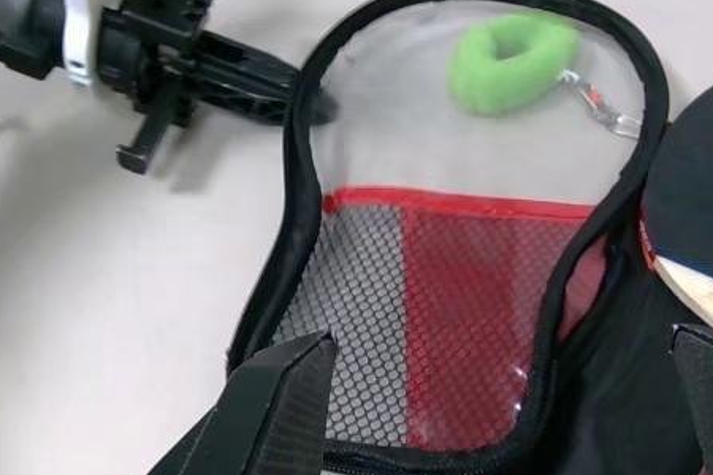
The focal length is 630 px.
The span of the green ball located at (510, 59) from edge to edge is 2.7 in.
